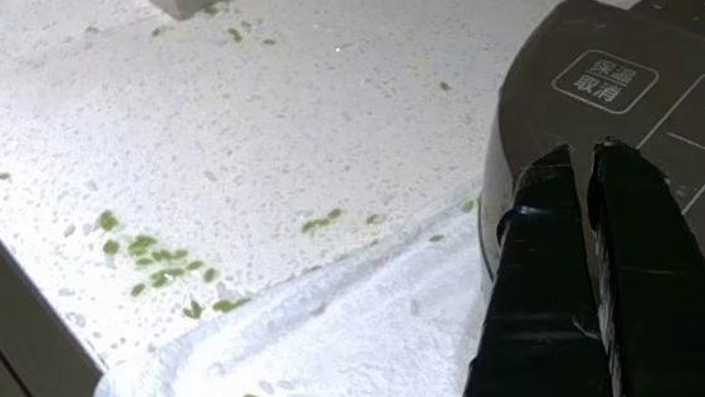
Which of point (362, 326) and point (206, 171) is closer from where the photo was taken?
point (362, 326)

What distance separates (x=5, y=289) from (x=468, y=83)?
397mm

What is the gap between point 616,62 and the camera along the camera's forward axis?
199 mm

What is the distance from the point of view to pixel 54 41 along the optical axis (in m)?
0.618

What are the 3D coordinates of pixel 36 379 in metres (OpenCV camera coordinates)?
(-0.259, 0.154, 0.757)

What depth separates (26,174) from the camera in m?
0.513

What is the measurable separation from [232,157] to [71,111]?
116 mm

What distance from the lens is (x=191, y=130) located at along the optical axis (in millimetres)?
527

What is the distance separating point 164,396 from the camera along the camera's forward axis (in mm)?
378

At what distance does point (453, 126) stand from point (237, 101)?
141 millimetres

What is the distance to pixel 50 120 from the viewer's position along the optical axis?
1.800 feet

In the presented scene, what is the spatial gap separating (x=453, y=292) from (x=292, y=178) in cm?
13.2

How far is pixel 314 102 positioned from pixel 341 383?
0.221m

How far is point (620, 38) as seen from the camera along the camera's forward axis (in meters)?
0.204

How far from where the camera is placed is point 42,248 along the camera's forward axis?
465mm

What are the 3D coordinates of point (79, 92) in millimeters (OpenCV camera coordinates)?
(-168, -67, 569)

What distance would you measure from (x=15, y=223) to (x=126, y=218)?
0.189ft

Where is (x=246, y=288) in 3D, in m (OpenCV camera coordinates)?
(-0.050, 0.045, 0.425)

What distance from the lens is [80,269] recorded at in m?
0.450
